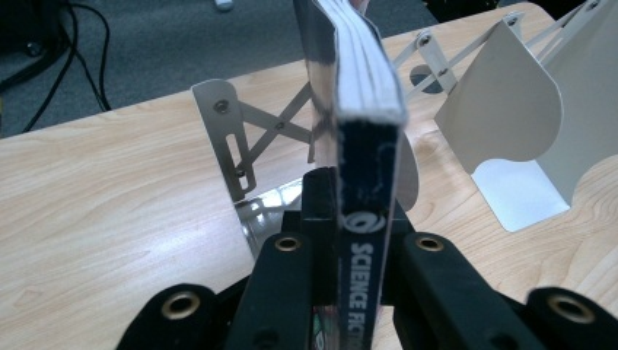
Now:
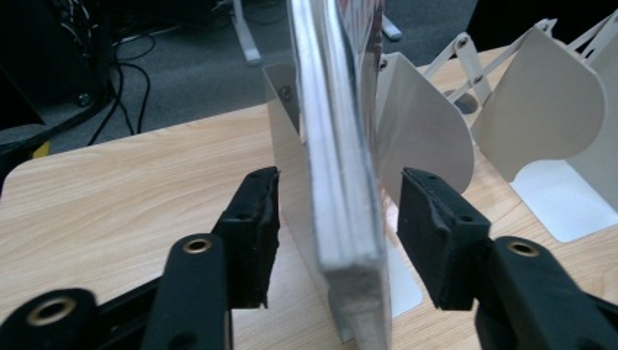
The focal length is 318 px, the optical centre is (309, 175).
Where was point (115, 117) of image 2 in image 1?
[73, 69]
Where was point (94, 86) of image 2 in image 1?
[43, 33]
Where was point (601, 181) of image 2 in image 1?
[555, 170]
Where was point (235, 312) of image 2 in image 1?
hidden
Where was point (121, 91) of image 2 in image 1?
[77, 38]
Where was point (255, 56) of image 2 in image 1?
[226, 0]
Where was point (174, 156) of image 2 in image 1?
[124, 144]
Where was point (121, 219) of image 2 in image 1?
[71, 216]
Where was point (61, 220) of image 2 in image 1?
[4, 219]
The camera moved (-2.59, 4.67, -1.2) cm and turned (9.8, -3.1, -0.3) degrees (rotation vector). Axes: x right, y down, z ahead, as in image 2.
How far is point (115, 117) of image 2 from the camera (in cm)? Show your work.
In image 1: (73, 69)
Lens distortion: small
Without the rotation = (73, 69) rotated by (-9.8, 3.1, 0.3) degrees = (108, 128)
Shift in y = 128 − 117 = 11 px
Pixels from centre = 128 − 175 = -47 px
Depth = (focal length × move down − pixels from centre × move ahead) / shift = (318 × 4.67 − (-47) × (-1.2)) / 11 = (1485.06 − 56.4) / 11 = 1428.66 / 11 = 129.9 cm
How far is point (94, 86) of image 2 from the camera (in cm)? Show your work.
In image 1: (43, 33)
Lens distortion: small
Without the rotation = (43, 33) rotated by (-9.8, 3.1, 0.3) degrees = (85, 97)
Shift in y = 97 − 86 = 11 px
Pixels from centre = 97 − 175 = -78 px
Depth = (focal length × move down − pixels from centre × move ahead) / shift = (318 × 4.67 − (-78) × (-1.2)) / 11 = (1485.06 − 93.6) / 11 = 1391.46 / 11 = 126.5 cm
